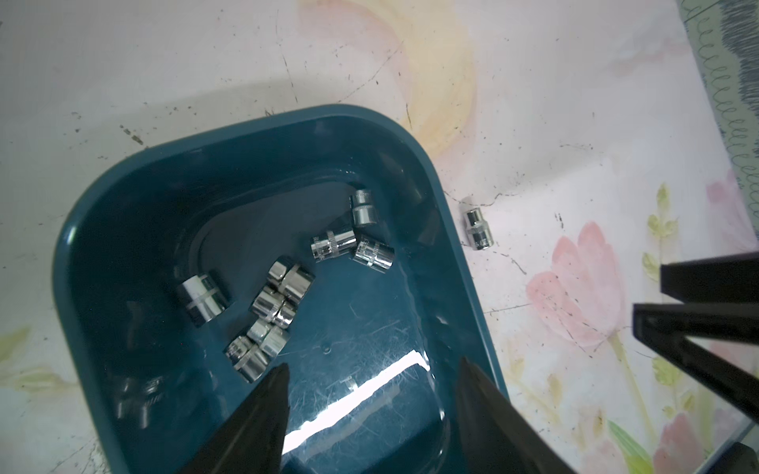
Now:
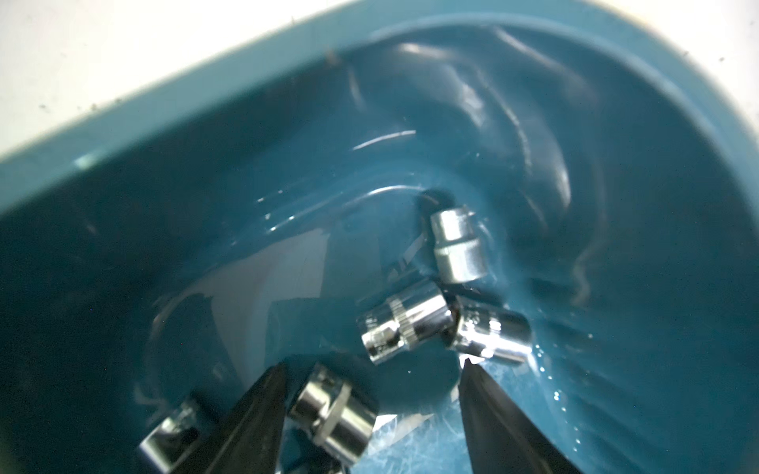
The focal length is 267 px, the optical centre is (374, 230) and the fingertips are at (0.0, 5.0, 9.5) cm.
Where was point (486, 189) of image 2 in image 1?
[380, 183]
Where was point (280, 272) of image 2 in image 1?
[272, 211]
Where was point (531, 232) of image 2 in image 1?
[399, 207]
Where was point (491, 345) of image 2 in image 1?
[372, 258]
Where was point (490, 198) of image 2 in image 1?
[381, 186]
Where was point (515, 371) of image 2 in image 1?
[383, 273]
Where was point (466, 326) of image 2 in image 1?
[361, 247]
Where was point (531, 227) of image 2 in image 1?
[398, 203]
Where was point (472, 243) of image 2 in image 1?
[369, 206]
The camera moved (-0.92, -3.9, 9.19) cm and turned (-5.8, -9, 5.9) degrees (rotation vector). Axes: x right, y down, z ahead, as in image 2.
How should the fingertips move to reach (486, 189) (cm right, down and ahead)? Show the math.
In image 1: (380, 183)
Lens distortion: small
Without the rotation = (380, 183) rotated by (5.8, 9, -5.9) degrees = (417, 151)
Parallax in x = 417 - 486 = -69 px
Pixels from centre = 417 - 374 = 43 px
Depth = (focal length * move right - pixels from centre * move ahead) / parallax = (267 * (-0.92) - 43 * 9.19) / (-69) = (-245.64 - 395.17) / (-69) = -640.81 / (-69) = 9.3 cm
Right of the camera = (x - centre x) * depth / focal length = (486 - 374) * 9.3 / 267 = 3.9 cm
Down from the camera = (y - centre y) * depth / focal length = (189 - 230) * 9.3 / 267 = -1.4 cm
From the fingertips = (right, down, depth) - fingertips = (3.9, -1.4, 9.3) - (0.0, 5.0, 9.5) = (3.9, -6.4, -0.2) cm
Is that point where the fingertips would close? no
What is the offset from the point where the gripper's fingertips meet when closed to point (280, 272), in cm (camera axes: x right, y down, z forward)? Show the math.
In image 1: (272, 211)
Lens distortion: small, but non-square pixels can throw off triangulation
Depth ≈ 9.7 cm
Right of the camera = (x - centre x) * depth / focal length = (280 - 374) * 9.7 / 267 = -3.4 cm
Down from the camera = (y - centre y) * depth / focal length = (272 - 230) * 9.7 / 267 = 1.5 cm
From the fingertips = (right, down, depth) - fingertips = (-3.4, 1.5, 9.7) - (0.0, 5.0, 9.5) = (-3.4, -3.5, 0.2) cm
Is that point where the fingertips would close? no
